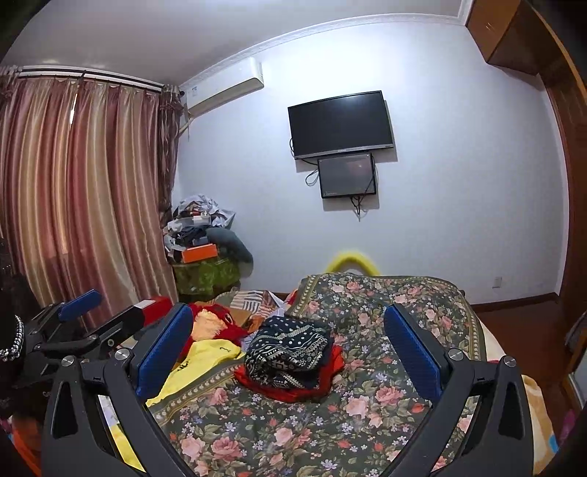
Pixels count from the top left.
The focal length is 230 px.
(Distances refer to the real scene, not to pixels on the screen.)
[INFO] the spot at pixel (440, 192)–the spot at pixel (341, 191) distance: 2.4 feet
[INFO] the spot at pixel (391, 190) z distance from camera: 4.7 feet
[INFO] depth reading for the spot at pixel (104, 261): 4.3 feet
[INFO] the spot at pixel (389, 215) to the spot at pixel (391, 190) dist: 0.6 feet
